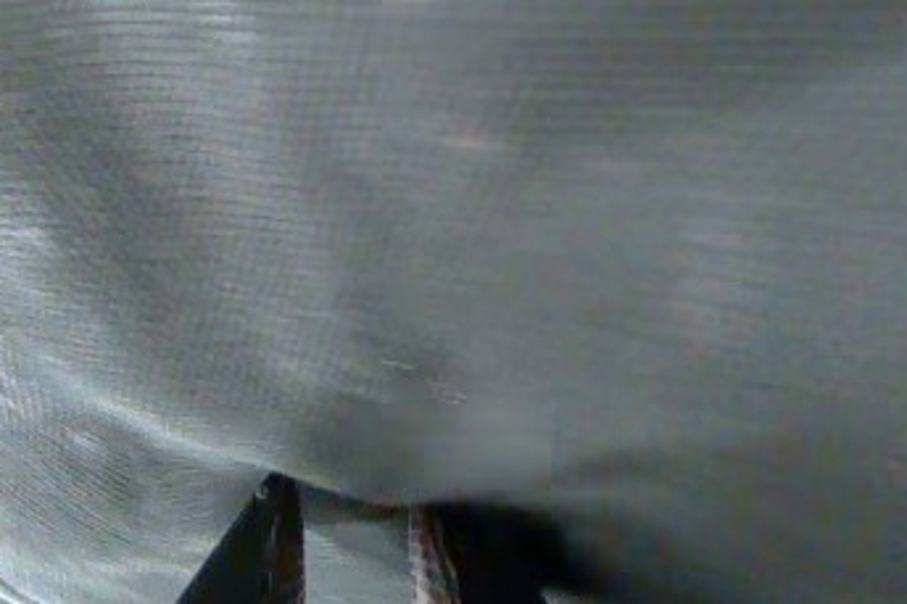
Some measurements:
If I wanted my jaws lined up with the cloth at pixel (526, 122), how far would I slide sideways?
1.1 centimeters right.
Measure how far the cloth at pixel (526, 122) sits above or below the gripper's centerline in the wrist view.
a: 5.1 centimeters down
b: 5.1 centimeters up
b
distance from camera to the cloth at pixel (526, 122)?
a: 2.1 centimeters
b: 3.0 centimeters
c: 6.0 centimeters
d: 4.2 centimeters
c
